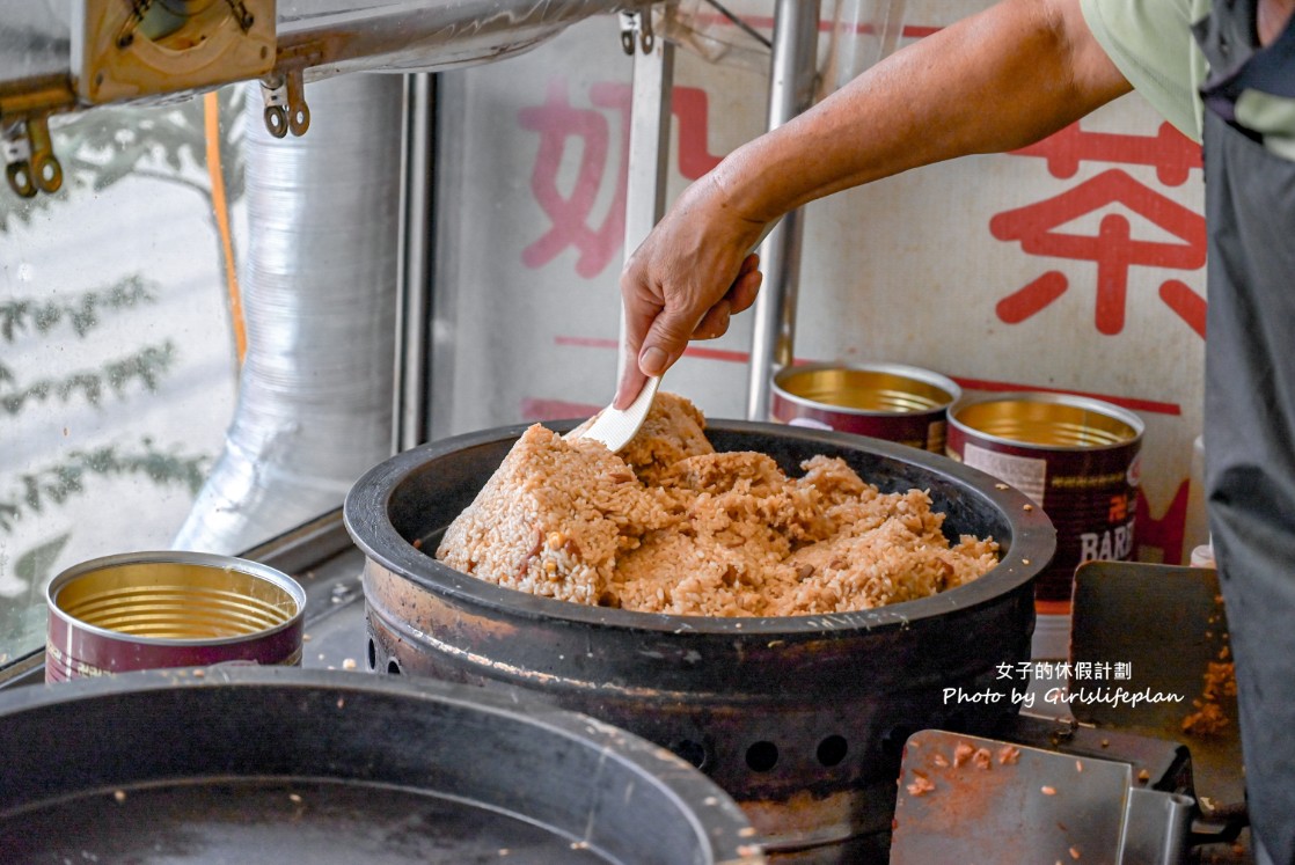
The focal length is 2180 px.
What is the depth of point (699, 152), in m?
2.065
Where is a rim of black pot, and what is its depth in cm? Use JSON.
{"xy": [525, 605], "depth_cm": 123.8}
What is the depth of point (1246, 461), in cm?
119.3
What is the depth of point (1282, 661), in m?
1.180
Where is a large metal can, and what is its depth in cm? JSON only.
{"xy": [170, 614], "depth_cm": 139.4}
